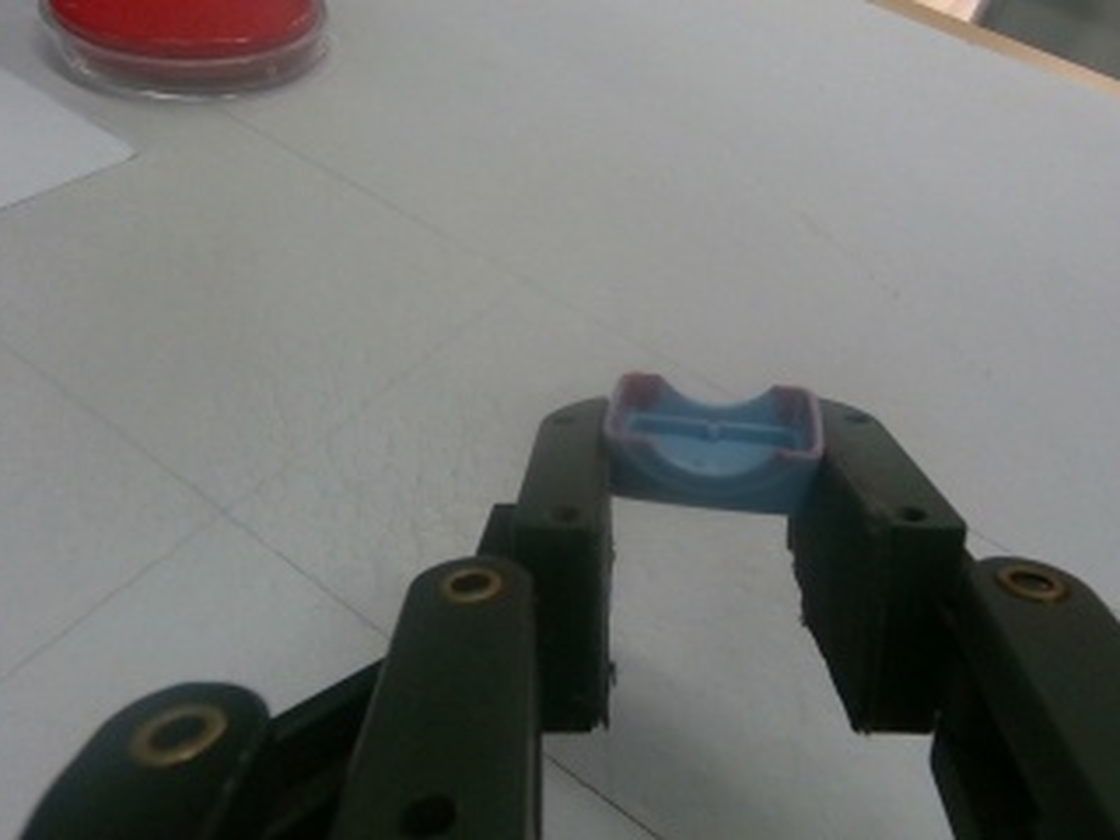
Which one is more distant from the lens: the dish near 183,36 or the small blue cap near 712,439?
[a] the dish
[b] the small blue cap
[a]
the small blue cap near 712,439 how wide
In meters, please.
0.011m
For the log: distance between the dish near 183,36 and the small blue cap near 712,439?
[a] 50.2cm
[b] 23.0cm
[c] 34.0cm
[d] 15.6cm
[b]
